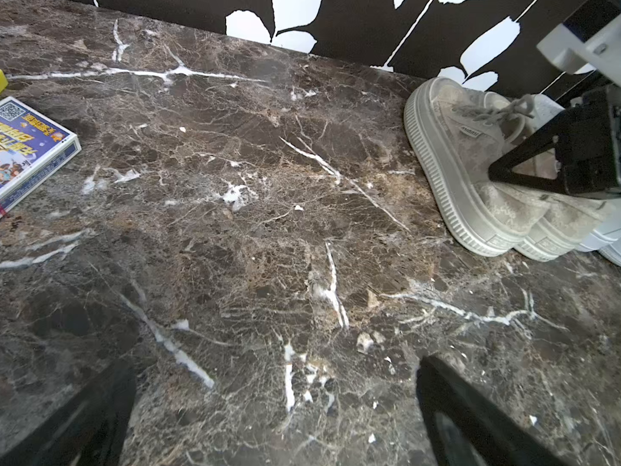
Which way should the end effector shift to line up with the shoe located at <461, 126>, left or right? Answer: right
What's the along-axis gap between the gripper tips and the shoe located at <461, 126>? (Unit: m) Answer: around 0.294 meters
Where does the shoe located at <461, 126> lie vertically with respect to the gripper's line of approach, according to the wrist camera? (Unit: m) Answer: up by 0.011 meters
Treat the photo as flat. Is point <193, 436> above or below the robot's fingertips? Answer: below
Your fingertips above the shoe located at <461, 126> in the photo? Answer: no
